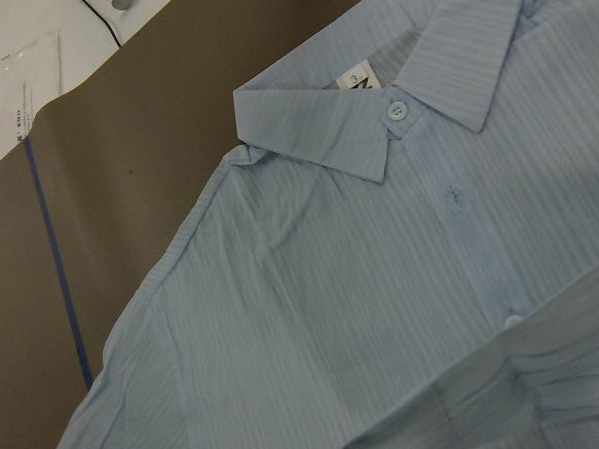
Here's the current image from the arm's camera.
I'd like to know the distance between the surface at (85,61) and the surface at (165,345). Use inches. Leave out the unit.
17.1
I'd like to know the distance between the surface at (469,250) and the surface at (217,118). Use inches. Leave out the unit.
8.7
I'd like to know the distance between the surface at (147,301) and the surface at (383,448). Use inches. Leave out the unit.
10.4
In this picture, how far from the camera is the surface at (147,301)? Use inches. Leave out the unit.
15.8
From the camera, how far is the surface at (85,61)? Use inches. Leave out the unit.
24.8
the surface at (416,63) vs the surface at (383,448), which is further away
surface at (416,63)
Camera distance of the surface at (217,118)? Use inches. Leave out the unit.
15.1
